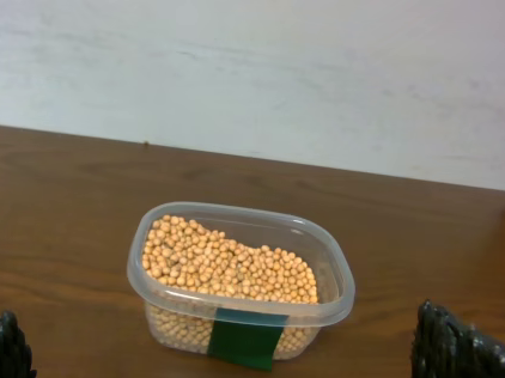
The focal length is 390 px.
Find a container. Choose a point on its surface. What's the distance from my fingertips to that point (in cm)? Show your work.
Where the fingertips would meet: at (209, 355), depth ≈ 9.5 cm
Container: at (183, 311), depth ≈ 24.0 cm
Forward = object depth − fingertip depth = 24.0 − 9.5 = 14.5 cm
Right of the fingertips ≈ -1.6 cm
Down from the fingertips ≈ 2.6 cm
Straight-line distance = √(forward² + right² + down²) = √(14.5² + (-1.6)² + 2.6²) = 14.8 cm
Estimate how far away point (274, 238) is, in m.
0.33
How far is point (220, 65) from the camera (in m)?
0.55
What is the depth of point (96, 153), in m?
0.55
